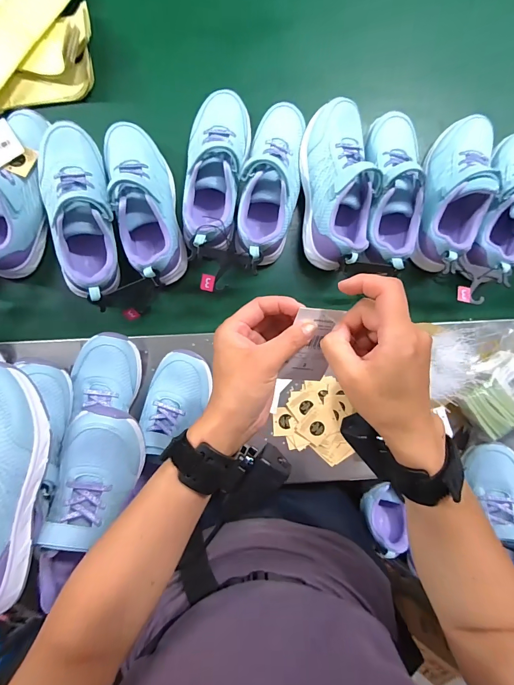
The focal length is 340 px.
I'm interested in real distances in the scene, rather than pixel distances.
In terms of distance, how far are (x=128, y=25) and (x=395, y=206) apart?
0.510m

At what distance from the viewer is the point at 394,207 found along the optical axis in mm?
508

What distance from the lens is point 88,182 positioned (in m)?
0.463

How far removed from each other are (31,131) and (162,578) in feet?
1.932

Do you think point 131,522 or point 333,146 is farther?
point 333,146

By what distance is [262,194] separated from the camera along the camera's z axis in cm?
50.0

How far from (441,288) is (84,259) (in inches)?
22.73

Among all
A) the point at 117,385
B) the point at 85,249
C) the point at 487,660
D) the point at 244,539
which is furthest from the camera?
the point at 85,249

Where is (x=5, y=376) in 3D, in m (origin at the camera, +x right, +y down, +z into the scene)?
(-0.250, 0.033, 0.338)

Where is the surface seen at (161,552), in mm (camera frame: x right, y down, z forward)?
(-77, 168, 271)

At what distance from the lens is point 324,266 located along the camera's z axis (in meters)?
0.518

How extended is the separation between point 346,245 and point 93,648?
1.572ft

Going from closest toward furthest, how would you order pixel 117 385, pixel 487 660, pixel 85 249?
pixel 487 660 < pixel 117 385 < pixel 85 249

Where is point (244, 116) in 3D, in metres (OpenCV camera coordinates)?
(-0.019, -0.341, 0.513)

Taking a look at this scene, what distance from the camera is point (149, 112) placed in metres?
0.558

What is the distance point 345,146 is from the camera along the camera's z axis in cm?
48.4

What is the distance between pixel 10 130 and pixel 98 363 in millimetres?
360

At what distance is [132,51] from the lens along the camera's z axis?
0.543 m

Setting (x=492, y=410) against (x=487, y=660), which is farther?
(x=492, y=410)

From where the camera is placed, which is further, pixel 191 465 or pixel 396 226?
pixel 396 226

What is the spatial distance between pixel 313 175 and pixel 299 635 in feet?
1.739

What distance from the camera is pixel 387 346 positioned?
22.9cm

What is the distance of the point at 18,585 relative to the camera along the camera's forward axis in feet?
1.072
